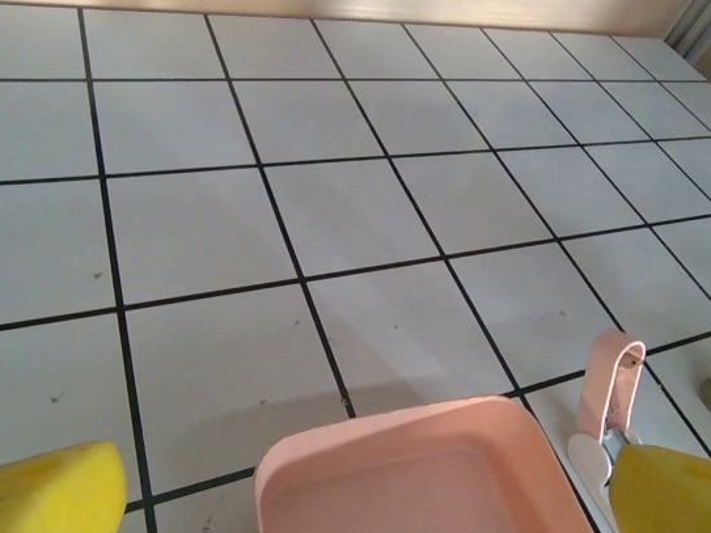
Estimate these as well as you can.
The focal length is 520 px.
gap fingertips the shallow pink plastic tray at (x=448, y=496)	7 inches
